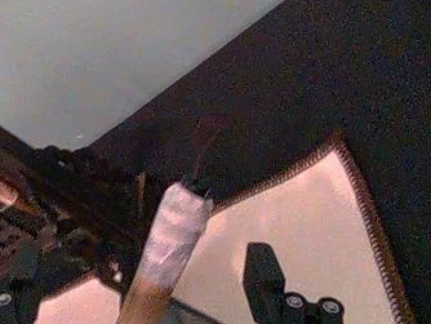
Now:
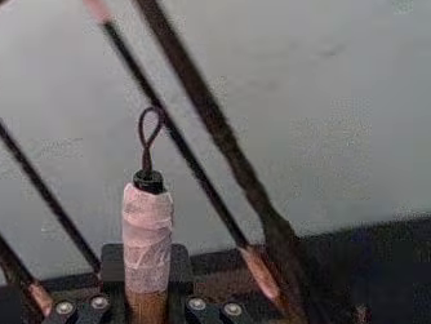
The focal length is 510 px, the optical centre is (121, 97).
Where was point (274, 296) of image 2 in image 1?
[13, 201]
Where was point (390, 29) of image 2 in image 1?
out of view
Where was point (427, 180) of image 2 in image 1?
[183, 29]
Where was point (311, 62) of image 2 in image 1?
out of view
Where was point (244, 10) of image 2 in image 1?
out of view
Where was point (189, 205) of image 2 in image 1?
hidden
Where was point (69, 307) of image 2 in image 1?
on the gripper
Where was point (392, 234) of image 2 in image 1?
[174, 93]
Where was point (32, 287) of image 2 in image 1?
out of view
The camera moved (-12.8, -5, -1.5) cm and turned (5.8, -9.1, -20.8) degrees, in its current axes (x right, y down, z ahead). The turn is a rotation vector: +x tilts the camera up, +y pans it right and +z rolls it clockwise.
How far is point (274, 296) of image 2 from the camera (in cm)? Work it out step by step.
Same point in image 1: (13, 201)
Lens distortion: small
Corrected for the turn = (13, 201) rotated by (-5.8, 9.1, 20.8) degrees = (54, 221)
Shift in x = 54 − 274 = -220 px
Pixels from centre = 54 − 121 = -67 px
Depth = (focal length × move right − pixels from centre × move ahead) / shift = (510 × (-12.8) − (-67) × (-1.5)) / (-220) = (-6528 − 100.5) / (-220) = -6628.5 / (-220) = 30.1 cm
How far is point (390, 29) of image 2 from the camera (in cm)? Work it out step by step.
Same point in image 1: out of view, so can't triangulate
Estimated depth ≈ 36.8 cm
